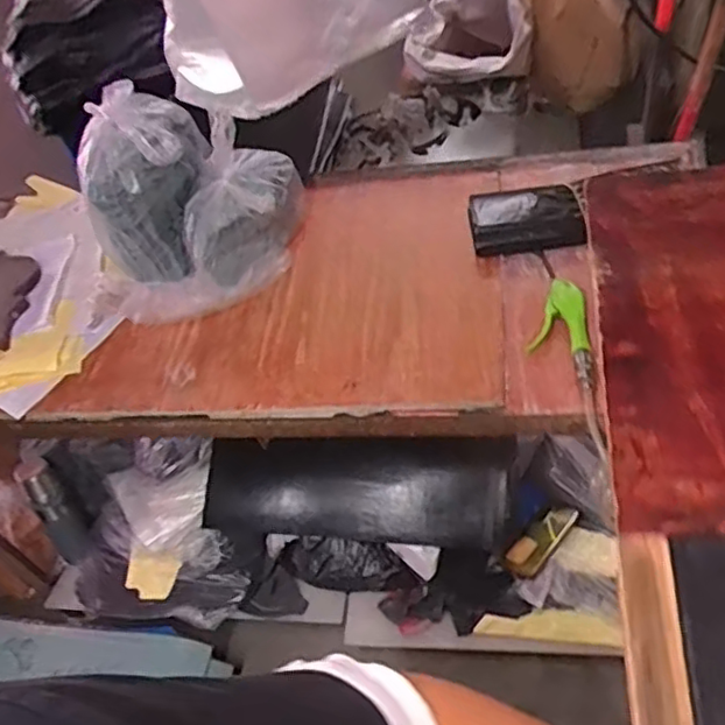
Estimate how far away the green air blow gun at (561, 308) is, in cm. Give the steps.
Opposite edges: (541, 251), (590, 388)
True size: about 18.5 cm
Size in pixels = sqrt((590 - 541)^2 + (388 - 251)^2) = 145 px
Focal length: about 740 px
Depth = focal length * true size / size in pixels = 740 * 18.5 / 145 = 94.4 cm
